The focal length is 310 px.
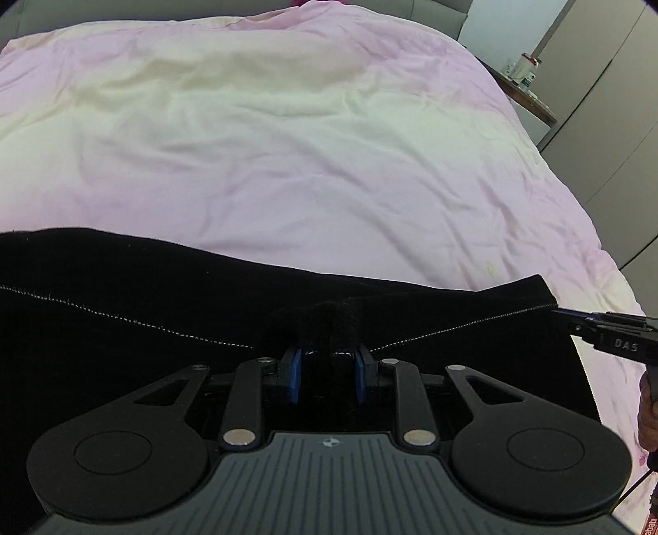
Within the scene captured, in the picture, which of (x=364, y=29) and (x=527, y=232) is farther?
(x=364, y=29)

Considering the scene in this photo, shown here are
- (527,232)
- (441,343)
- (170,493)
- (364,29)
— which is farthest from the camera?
(364,29)

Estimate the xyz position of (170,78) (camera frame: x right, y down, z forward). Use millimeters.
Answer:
(-183, -222, 264)

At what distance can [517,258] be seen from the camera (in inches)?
14.02

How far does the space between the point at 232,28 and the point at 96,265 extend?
643 millimetres

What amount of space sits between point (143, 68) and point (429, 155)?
0.396 meters

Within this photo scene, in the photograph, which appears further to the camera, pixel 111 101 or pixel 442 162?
pixel 442 162

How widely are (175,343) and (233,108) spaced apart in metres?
0.264

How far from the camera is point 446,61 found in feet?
2.202

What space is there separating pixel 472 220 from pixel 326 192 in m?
0.203

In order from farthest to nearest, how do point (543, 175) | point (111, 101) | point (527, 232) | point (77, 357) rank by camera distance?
point (543, 175)
point (527, 232)
point (111, 101)
point (77, 357)

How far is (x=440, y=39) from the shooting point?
70.0 centimetres

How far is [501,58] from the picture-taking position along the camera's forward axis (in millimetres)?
1133

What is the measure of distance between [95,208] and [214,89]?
0.202m

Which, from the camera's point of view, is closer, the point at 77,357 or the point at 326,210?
the point at 77,357

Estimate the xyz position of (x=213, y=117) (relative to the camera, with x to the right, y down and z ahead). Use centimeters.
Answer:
(-12.2, -16.2, 27.6)

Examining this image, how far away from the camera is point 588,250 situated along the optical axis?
47.9 centimetres

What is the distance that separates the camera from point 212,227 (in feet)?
0.724

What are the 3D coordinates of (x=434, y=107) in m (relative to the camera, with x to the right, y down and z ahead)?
(0.201, -0.319, 0.508)

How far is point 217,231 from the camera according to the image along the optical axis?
0.722ft

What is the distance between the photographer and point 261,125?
0.298 m

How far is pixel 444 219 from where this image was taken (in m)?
0.344

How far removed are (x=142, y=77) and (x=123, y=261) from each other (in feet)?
0.862
